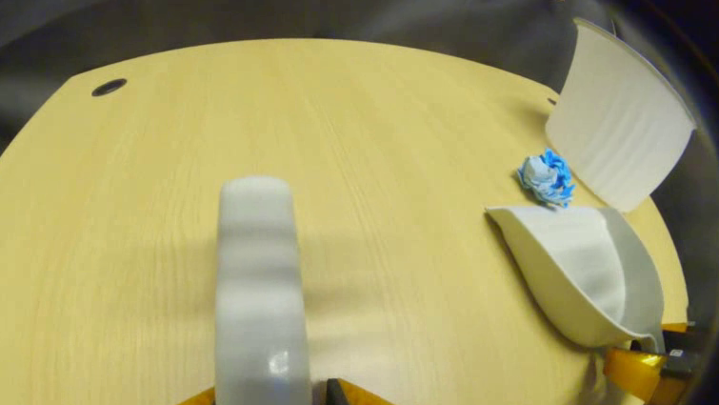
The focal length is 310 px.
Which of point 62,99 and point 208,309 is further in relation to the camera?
point 62,99

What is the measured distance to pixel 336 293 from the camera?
171 mm

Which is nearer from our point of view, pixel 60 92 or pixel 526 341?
pixel 526 341

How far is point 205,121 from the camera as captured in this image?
0.26m

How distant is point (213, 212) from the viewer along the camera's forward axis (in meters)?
0.19

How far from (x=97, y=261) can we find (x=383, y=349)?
197mm

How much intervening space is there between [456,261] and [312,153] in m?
0.15

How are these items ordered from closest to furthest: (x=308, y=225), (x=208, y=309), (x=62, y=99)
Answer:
(x=208, y=309) < (x=308, y=225) < (x=62, y=99)

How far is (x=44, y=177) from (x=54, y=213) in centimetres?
7.4

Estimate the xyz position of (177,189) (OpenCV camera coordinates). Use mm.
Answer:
(-134, -16, 200)

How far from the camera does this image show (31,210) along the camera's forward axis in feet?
0.50

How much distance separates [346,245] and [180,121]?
0.22 meters

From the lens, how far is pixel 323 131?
0.912 ft

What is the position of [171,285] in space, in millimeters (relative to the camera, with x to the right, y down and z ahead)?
(-109, 54, 148)

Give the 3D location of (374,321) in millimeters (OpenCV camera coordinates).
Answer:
(12, 76, 164)

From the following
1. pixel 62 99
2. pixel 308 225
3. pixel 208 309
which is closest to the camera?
pixel 208 309

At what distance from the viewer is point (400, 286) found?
0.18 meters

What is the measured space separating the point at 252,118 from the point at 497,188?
247 mm

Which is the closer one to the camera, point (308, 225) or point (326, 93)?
point (308, 225)

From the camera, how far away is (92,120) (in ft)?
0.81

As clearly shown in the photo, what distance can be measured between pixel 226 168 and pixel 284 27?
1.318ft

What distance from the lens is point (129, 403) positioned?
0.09 m

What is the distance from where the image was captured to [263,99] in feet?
1.00
